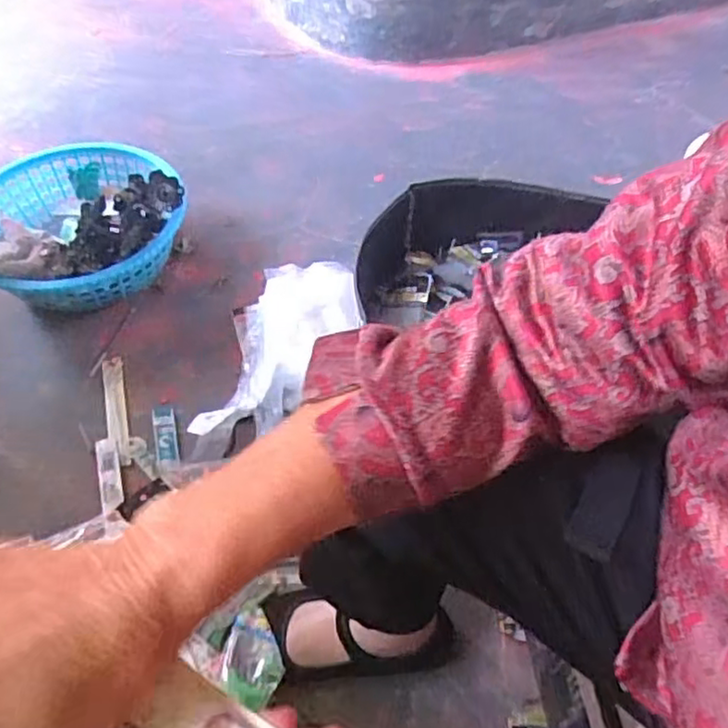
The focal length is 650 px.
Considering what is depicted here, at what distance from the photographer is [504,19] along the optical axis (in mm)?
1460

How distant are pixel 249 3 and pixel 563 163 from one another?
0.966m

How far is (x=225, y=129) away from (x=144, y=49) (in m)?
0.443

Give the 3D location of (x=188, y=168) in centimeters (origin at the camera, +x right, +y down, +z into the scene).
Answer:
(-32.8, -37.1, 119.8)

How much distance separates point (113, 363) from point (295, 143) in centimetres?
59.8

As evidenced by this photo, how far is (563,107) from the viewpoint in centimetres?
138.2

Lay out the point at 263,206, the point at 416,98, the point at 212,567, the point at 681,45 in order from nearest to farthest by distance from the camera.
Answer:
the point at 212,567
the point at 263,206
the point at 416,98
the point at 681,45

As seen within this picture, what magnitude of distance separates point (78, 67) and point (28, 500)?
42.97 inches

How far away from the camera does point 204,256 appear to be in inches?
41.63

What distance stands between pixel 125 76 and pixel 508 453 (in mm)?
1451

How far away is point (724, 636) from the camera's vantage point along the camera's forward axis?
0.237m

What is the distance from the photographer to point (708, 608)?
24.5 cm

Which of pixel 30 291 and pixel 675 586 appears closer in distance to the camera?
pixel 675 586

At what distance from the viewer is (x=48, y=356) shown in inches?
38.14

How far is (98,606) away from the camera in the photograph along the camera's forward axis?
0.743ft

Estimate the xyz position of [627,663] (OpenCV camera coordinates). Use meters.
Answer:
(0.129, 0.145, 0.328)

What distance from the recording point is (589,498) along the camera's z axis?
356 mm

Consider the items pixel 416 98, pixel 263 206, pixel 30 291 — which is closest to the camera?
pixel 30 291

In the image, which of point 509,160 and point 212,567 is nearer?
point 212,567

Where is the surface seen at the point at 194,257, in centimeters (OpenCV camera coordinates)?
(-27.7, -17.9, 105.5)

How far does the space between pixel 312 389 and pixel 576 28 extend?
5.300 feet

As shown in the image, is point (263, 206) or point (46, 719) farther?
point (263, 206)

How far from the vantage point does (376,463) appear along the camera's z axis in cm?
27.7
